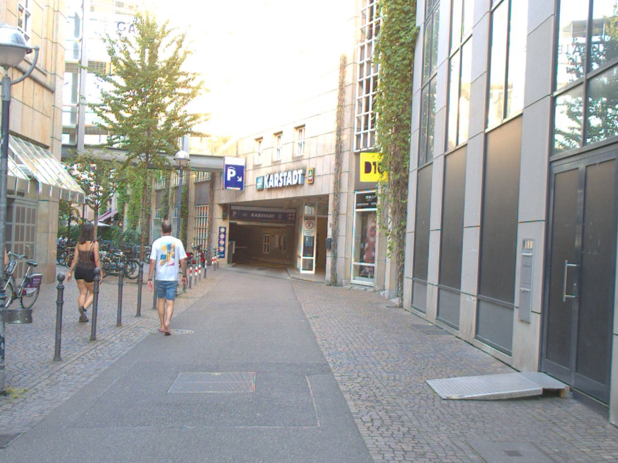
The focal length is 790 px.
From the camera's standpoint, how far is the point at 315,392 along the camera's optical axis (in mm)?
8129

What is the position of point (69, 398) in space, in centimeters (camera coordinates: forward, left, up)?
(781, 239, -159)

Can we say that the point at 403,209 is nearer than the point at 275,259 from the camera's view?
Yes

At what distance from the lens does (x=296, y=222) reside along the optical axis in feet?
142

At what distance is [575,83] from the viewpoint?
857 cm

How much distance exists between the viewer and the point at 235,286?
26.7m

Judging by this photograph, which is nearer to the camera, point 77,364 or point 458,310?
point 77,364

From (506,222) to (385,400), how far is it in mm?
3957

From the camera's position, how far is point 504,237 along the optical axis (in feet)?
36.3

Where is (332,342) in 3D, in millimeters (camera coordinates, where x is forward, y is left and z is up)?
(12193, -360, -1619)

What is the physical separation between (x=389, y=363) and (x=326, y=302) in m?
10.0

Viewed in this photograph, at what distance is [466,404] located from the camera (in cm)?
773

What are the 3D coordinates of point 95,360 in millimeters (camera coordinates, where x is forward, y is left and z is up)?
(10207, 2780, -1613)

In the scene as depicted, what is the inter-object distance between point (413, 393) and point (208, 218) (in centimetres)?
3770

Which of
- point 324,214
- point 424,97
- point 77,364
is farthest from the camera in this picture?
point 324,214

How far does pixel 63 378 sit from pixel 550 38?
673 centimetres

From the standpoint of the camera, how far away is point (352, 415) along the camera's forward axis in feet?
23.3

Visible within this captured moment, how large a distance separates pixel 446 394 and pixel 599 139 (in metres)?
2.86

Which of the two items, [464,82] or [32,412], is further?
[464,82]

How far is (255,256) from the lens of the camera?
5145 cm

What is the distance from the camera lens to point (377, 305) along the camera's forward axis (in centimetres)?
1966

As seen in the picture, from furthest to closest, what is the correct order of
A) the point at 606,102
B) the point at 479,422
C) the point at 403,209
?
the point at 403,209, the point at 606,102, the point at 479,422

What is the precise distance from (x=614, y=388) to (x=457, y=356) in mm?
3699
